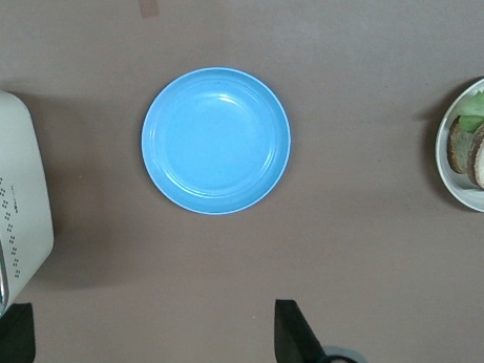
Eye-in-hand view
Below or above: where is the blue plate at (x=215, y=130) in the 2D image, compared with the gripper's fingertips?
Above.
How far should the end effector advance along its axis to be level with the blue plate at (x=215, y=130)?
About 39.5cm.
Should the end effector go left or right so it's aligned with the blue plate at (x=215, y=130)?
Right.
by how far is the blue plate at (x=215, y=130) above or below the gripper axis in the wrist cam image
Up by 6.3cm.
